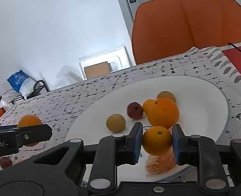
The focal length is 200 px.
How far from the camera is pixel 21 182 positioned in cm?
5.8

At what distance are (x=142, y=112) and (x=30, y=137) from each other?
0.542 feet

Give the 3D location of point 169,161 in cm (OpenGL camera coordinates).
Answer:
(4.6, -6.3, -18.1)

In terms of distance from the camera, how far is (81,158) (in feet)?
0.30

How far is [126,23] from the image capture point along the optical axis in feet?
5.23

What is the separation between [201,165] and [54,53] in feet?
6.41

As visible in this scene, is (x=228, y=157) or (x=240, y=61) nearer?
(x=228, y=157)

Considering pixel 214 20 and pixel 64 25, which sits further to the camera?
pixel 64 25

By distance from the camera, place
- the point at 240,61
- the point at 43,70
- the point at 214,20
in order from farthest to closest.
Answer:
the point at 43,70, the point at 214,20, the point at 240,61

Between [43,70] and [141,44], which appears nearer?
[141,44]

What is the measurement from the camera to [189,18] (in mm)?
693

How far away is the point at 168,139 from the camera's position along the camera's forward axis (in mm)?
115

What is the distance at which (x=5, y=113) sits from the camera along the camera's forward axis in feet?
1.90

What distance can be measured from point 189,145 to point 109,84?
367 mm

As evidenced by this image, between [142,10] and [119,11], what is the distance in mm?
964

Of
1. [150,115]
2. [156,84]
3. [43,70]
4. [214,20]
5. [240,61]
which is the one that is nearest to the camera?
[150,115]

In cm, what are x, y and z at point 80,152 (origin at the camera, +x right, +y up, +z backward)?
(-2.0, -2.6, -9.0)

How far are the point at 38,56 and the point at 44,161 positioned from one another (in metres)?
2.02

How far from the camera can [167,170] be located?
18.1 centimetres

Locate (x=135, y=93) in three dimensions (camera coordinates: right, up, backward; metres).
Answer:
(0.024, 0.006, -0.311)

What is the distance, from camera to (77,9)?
1610 millimetres

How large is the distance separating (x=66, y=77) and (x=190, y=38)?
132.7 centimetres

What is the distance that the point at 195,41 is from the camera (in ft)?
2.31
